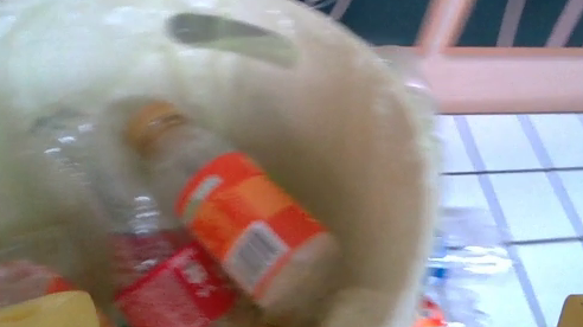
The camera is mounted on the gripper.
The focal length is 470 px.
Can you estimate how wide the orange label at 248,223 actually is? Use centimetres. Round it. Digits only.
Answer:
5
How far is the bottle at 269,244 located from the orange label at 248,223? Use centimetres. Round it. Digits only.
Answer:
2
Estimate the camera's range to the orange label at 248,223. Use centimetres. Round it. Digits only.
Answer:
26
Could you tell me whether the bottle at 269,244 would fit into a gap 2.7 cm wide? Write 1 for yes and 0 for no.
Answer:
0
